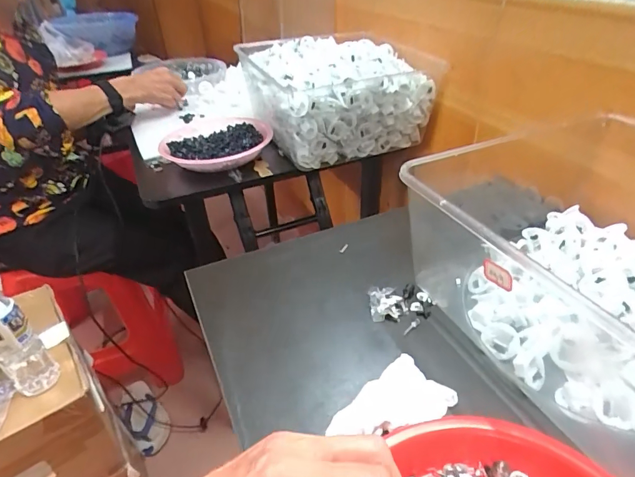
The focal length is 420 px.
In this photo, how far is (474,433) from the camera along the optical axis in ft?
1.02

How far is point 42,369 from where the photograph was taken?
0.71 meters

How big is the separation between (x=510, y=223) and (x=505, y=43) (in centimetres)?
28.7

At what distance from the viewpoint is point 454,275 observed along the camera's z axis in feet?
1.51

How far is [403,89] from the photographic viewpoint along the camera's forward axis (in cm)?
68.3

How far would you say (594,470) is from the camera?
0.28 metres

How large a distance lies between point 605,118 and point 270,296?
1.453 ft

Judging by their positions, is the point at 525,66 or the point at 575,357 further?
the point at 525,66

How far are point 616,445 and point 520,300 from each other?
0.15 m

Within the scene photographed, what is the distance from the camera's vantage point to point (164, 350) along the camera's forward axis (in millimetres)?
1232

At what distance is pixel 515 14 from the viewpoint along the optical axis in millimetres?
558

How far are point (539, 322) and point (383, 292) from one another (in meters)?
0.15

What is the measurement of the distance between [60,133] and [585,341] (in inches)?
32.36

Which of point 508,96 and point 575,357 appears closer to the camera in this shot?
point 575,357

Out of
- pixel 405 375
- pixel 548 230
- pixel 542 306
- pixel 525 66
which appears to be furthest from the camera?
pixel 525 66

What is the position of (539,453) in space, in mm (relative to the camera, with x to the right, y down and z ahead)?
(159, 154, 296)

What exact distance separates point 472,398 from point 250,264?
284mm

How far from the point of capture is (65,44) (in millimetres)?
1178

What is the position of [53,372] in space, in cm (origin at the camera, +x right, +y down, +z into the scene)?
(-44.9, 22.7, 72.1)

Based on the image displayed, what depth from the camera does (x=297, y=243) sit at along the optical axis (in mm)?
545

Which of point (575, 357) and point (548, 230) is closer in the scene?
point (575, 357)

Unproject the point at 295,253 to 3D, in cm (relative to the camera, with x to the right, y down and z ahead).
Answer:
(-2.7, 1.9, 52.8)

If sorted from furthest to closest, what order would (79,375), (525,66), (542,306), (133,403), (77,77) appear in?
(133,403), (77,77), (79,375), (525,66), (542,306)
